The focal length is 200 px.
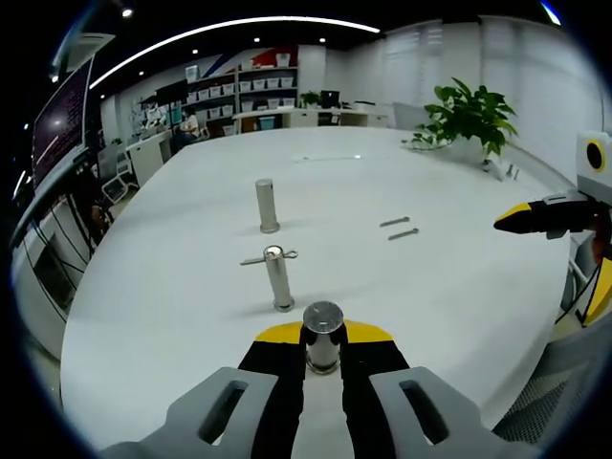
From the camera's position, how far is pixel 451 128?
0.57 m

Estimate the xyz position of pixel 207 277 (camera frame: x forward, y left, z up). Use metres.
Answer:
(0.188, 0.117, -0.045)

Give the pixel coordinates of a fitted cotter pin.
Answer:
(256, 259)

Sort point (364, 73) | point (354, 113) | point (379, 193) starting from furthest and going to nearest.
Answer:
point (364, 73)
point (354, 113)
point (379, 193)

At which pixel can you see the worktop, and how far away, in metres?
(459, 288), 0.178 metres

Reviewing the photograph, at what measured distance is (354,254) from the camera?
0.727 feet

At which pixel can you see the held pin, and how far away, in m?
(324, 324), 0.095 m

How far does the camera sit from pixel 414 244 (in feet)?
0.78

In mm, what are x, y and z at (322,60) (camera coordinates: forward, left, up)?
(3876, -102, 4569)

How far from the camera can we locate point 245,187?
355 millimetres

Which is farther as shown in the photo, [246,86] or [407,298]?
[246,86]

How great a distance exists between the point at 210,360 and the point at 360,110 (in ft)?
12.09

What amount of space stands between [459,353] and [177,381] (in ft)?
0.77

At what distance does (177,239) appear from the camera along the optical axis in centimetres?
23.5

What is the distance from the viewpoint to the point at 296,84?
408.4cm

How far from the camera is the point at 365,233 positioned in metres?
0.25

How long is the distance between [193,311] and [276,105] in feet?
17.43

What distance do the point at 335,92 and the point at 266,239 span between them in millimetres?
3907

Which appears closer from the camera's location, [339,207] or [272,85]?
[339,207]

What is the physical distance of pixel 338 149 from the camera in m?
0.58
